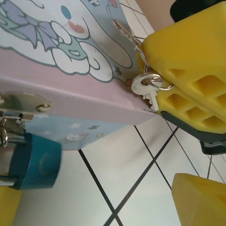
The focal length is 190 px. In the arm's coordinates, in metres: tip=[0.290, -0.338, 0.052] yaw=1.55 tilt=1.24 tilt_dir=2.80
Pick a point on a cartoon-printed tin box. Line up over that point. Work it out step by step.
Cartoon-printed tin box: at (62, 89)
Where the gripper would land: (50, 197)
Error right in the image ≈ -0.043 m (measured parallel to the ground, though from here the point appears right of the landing spot)
Error up in the image ≈ 0.013 m
Image right, in the arm's axes = (cos(yaw), sin(yaw)) = (cos(1.55), sin(1.55)) = (0.021, 1.000)
Image up, in the arm's axes = (-sin(yaw), cos(yaw)) = (-1.000, 0.021)
Move = error right × image right + error up × image up = -0.043 × (0.021, 1.000) + 0.013 × (-1.000, 0.021) = (-0.014, -0.043) m
Goal = tip + move = (0.290, -0.338) + (-0.014, -0.043) = (0.276, -0.381) m
Length of the move = √((-0.014)² + (-0.043)²) = 0.045 m
Lined up already (within 0.02 m)? 0.045 ≥ 0.02, so no
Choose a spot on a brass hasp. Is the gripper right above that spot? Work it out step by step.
Brass hasp: at (14, 106)
Where the gripper would land: (50, 197)
Error right in the image ≈ -0.053 m
Error up in the image ≈ 0.008 m
Image right, in the arm's axes = (cos(yaw), sin(yaw)) = (cos(1.55), sin(1.55)) = (0.021, 1.000)
Image up, in the arm's axes = (-sin(yaw), cos(yaw)) = (-1.000, 0.021)
Move = error right × image right + error up × image up = -0.053 × (0.021, 1.000) + 0.008 × (-1.000, 0.021) = (-0.009, -0.053) m
Goal = tip + move = (0.290, -0.338) + (-0.009, -0.053) = (0.281, -0.391) m
Length of the move = √((-0.009)² + (-0.053)²) = 0.054 m
Lined up (within 0.02 m)? 0.054 ≥ 0.02, so no
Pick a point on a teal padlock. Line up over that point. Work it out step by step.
Teal padlock: at (36, 162)
Where the gripper would land: (50, 197)
Error right in the image ≈ -0.032 m
Error up in the image ≈ 0.002 m
Image right, in the arm's axes = (cos(yaw), sin(yaw)) = (cos(1.55), sin(1.55)) = (0.021, 1.000)
Image up, in the arm's axes = (-sin(yaw), cos(yaw)) = (-1.000, 0.021)
Move = error right × image right + error up × image up = -0.032 × (0.021, 1.000) + 0.002 × (-1.000, 0.021) = (-0.003, -0.032) m
Goal = tip + move = (0.290, -0.338) + (-0.003, -0.032) = (0.287, -0.370) m
Length of the move = √((-0.003)² + (-0.032)²) = 0.032 m
Lined up already (within 0.02 m)? 0.032 ≥ 0.02, so no
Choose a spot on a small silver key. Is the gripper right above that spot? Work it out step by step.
Small silver key: at (150, 94)
Where the gripper would land: (50, 197)
Error right in the image ≈ -0.001 m
Error up in the image ≈ 0.032 m
Image right, in the arm's axes = (cos(yaw), sin(yaw)) = (cos(1.55), sin(1.55)) = (0.021, 1.000)
Image up, in the arm's axes = (-sin(yaw), cos(yaw)) = (-1.000, 0.021)
Move = error right × image right + error up × image up = -0.001 × (0.021, 1.000) + 0.032 × (-1.000, 0.021) = (-0.032, 0.000) m
Goal = tip + move = (0.290, -0.338) + (-0.032, 0.000) = (0.258, -0.338) m
Length of the move = √((-0.032)² + 0.000²) = 0.032 m
Lined up (within 0.02 m)? 0.032 ≥ 0.02, so no
